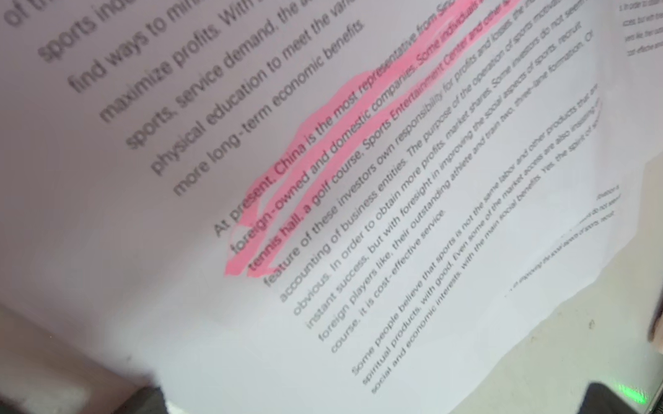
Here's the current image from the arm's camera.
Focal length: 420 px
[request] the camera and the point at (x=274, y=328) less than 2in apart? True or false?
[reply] False.
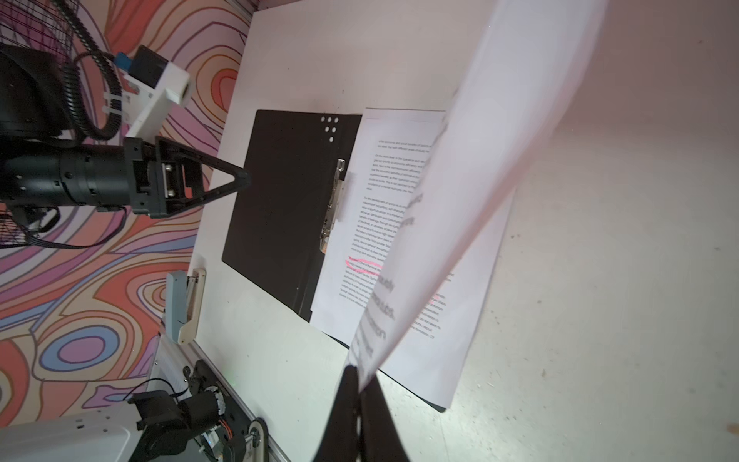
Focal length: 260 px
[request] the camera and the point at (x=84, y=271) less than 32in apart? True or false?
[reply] True.
